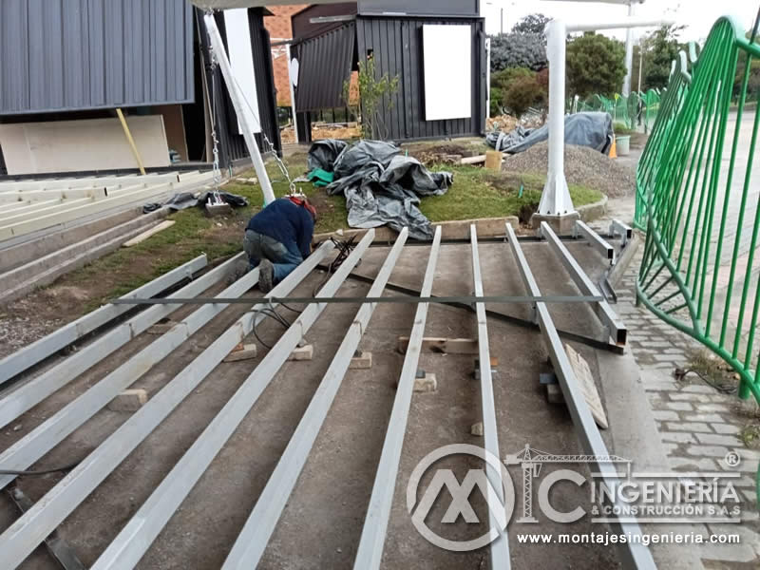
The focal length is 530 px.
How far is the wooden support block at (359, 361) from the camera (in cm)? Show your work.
Edge pixels: (350, 361), (372, 361)
Real size ≈ 15.1 cm
Apparent size = 372 - 350 = 22 px
Distance from the camera = focal length · real size / apparent size = 530 · 15.1 / 22 = 363.8 cm
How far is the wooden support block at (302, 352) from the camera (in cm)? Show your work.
Edge pixels: (289, 355), (313, 353)
Real size ≈ 16.9 cm
Apparent size = √((313 - 289)² + (355 - 353)²) = 24 px
Distance from the camera = focal length · real size / apparent size = 530 · 16.9 / 24 = 373.2 cm
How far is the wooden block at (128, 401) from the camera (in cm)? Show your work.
Edge pixels: (110, 402), (146, 401)
Real size ≈ 22.0 cm
Apparent size = √((146 - 110)² + (402 - 401)²) = 36 px
Distance from the camera = focal length · real size / apparent size = 530 · 22.0 / 36 = 323.9 cm
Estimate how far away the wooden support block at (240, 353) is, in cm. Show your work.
Edge pixels: (223, 359), (257, 352)
Real size ≈ 24.9 cm
Apparent size = √((257 - 223)² + (359 - 352)²) = 35 px
Distance from the camera = focal length · real size / apparent size = 530 · 24.9 / 35 = 377.1 cm
